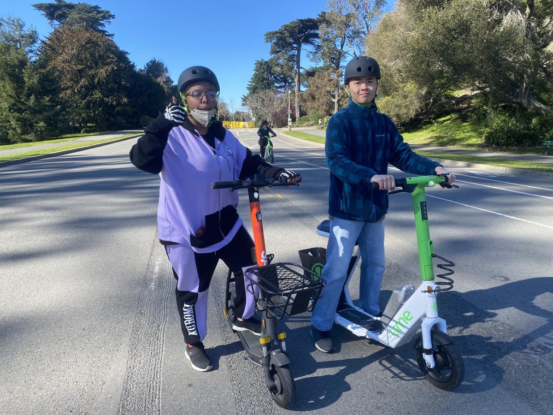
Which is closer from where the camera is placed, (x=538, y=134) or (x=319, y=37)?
(x=538, y=134)

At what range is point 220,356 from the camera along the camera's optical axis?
3121 mm

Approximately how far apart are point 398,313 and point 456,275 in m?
2.33

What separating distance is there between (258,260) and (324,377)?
1.00 m

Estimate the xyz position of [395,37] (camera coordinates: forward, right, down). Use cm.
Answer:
(2578, 772, -1108)

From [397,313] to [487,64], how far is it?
77.6 feet

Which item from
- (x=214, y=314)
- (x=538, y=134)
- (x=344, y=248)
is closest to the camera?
(x=344, y=248)

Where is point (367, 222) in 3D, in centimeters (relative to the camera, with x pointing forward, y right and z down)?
(308, 71, 11)

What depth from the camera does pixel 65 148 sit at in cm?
2489

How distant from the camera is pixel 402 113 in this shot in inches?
1182

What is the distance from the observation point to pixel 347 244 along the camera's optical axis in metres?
3.10

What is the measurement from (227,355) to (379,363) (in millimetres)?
1173

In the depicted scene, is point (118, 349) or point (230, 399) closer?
point (230, 399)

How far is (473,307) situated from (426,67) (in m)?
23.4

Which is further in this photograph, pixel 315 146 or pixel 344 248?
pixel 315 146

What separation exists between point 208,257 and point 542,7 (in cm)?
2797

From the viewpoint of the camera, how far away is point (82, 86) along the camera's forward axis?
162 feet

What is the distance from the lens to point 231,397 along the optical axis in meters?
2.62

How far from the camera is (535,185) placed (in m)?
11.7

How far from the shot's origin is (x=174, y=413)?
2.49 meters

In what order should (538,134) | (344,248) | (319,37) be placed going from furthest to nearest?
(319,37) > (538,134) > (344,248)

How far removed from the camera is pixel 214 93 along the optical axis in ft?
9.02

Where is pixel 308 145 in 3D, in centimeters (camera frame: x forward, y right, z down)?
(3158, 255, -490)
